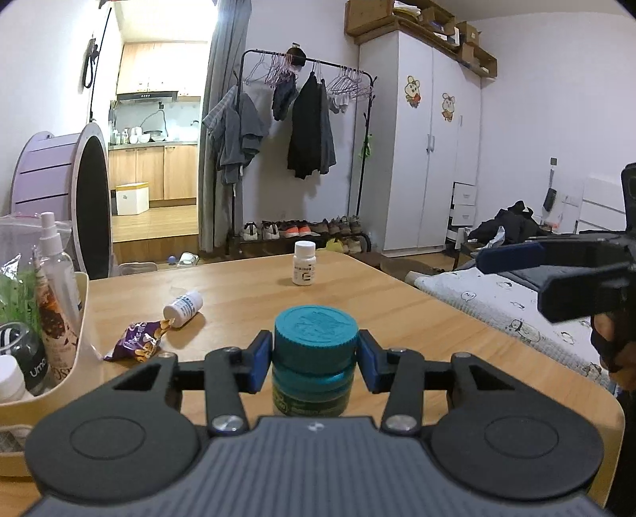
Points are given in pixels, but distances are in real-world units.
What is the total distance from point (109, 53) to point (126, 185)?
150.0cm

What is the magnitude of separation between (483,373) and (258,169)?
215.3cm

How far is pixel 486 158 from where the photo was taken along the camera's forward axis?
237.8cm

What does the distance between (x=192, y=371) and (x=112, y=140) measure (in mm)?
3727

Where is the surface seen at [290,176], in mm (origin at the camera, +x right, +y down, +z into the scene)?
(-181, -683, 2177)

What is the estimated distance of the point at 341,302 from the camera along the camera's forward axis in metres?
0.39

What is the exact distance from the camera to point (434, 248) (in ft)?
8.15

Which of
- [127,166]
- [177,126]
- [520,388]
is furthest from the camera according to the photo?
[177,126]

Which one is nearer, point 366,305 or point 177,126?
point 366,305

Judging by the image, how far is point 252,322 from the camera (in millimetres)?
321

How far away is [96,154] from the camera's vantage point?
3.645 feet

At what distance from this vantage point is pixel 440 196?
7.635 feet

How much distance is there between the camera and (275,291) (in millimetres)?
403

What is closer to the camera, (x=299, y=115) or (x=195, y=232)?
(x=299, y=115)

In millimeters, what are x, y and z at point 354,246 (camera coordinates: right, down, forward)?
(308, -155, 2268)

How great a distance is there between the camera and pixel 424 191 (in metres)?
2.22

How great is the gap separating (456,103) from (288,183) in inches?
65.53

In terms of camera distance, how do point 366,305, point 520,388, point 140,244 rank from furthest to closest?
point 140,244 > point 366,305 > point 520,388

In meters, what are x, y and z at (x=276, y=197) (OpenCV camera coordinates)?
(-0.287, -0.518, 2.177)

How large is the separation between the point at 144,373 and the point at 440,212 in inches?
103.13

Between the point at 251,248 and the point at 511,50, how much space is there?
3.04 metres

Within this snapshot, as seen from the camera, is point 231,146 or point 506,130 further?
point 506,130

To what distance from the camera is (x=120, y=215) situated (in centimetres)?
260.7
